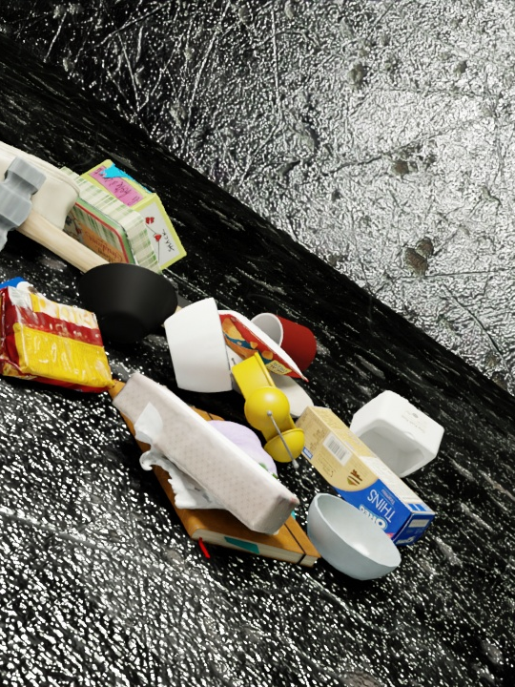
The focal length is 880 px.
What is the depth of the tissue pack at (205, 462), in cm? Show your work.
Opposite edges: (121, 387), (285, 522)
Real size: about 19.3 cm
Size in pixels = sqrt((285 - 121)^2 + (522 - 387)^2) = 212 px
Distance from the camera = focal length * real size / size in pixels = 880 * 19.3 / 212 = 80.1 cm
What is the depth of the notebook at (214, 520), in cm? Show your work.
Opposite edges: (188, 407), (310, 567)
Real size: about 20.3 cm
Size in pixels = sqrt((310 - 188)^2 + (567 - 407)^2) = 201 px
Distance from the camera = focal length * real size / size in pixels = 880 * 20.3 / 201 = 88.9 cm
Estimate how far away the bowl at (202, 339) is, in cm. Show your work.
Opposite edges: (191, 303), (212, 393)
Real size: about 11.1 cm
Size in pixels = sqrt((212 - 191)^2 + (393 - 303)^2) = 92 px
Distance from the camera = focal length * real size / size in pixels = 880 * 11.1 / 92 = 106.2 cm
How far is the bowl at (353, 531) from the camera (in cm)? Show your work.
Opposite edges: (311, 500), (396, 568)
Real size: about 11.1 cm
Size in pixels = sqrt((396 - 311)^2 + (568 - 500)^2) = 109 px
Distance from the camera = focal length * real size / size in pixels = 880 * 11.1 / 109 = 89.6 cm
